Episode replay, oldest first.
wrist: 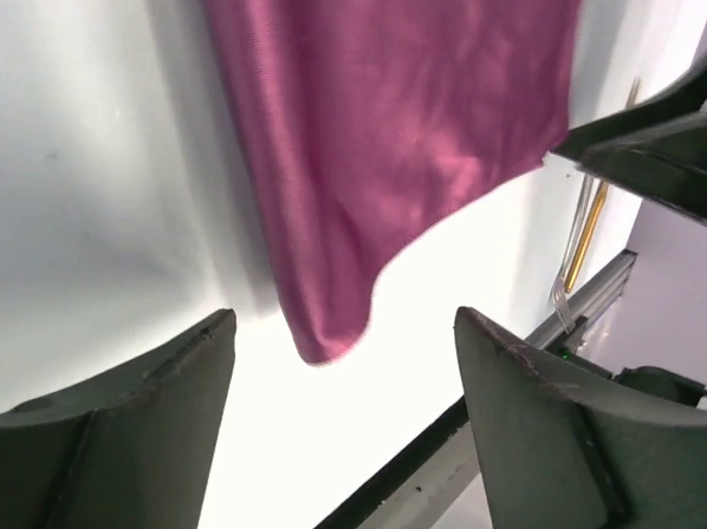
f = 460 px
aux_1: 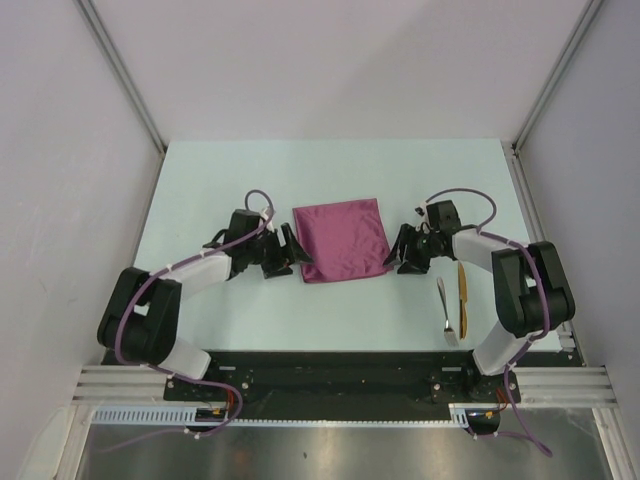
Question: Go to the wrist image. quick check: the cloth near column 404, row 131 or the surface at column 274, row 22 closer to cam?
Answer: The surface at column 274, row 22.

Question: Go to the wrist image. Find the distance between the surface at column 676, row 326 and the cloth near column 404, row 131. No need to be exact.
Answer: Approximately 739 millimeters.

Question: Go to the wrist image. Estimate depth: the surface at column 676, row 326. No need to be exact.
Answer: Approximately 732 millimeters.

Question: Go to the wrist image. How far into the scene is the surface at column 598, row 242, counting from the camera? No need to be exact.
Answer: Approximately 539 millimeters.

